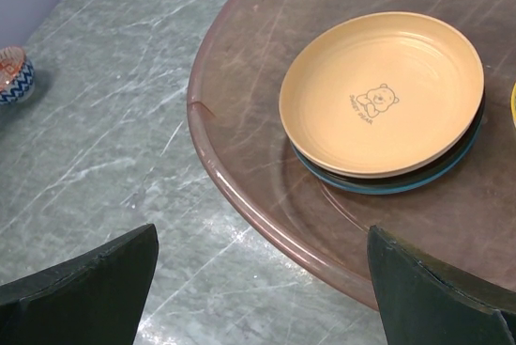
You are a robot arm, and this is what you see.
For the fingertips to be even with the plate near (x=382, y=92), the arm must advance 24.9 centimeters.
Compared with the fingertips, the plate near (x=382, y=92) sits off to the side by 11.9 centimeters right.
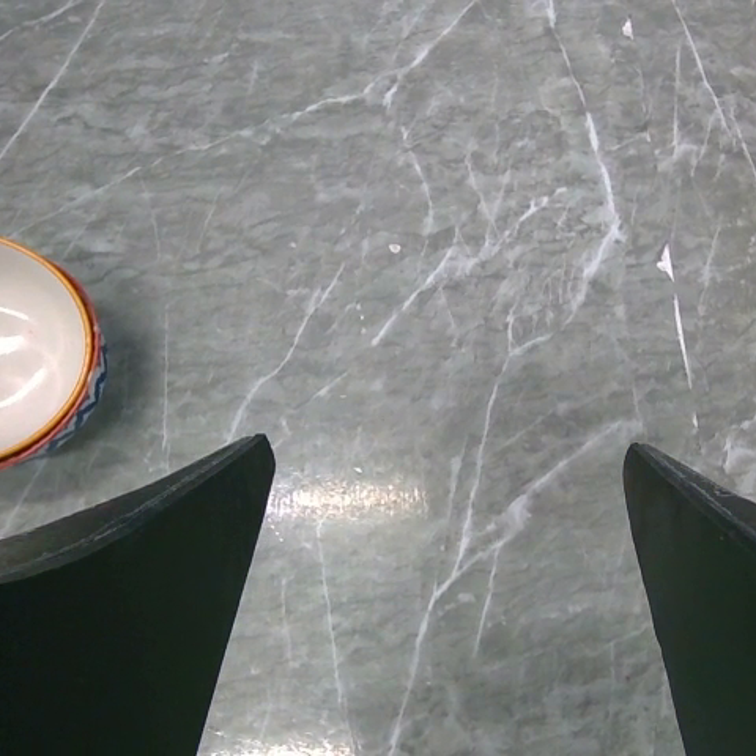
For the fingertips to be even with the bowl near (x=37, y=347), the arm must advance 13.3 centimeters.
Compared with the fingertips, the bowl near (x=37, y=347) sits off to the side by 22.3 centimeters left.
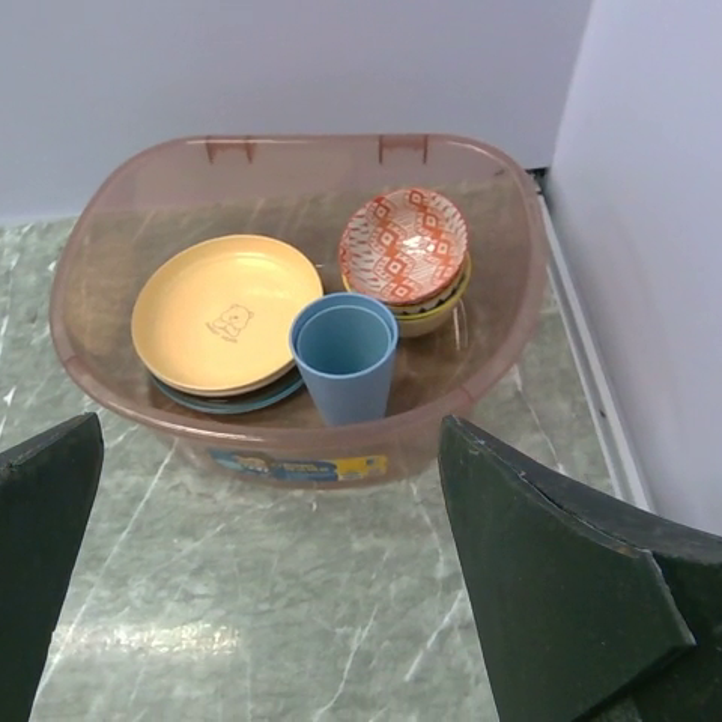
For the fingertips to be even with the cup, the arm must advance 27.1 centimeters.
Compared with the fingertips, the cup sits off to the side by 5.4 centimeters right.
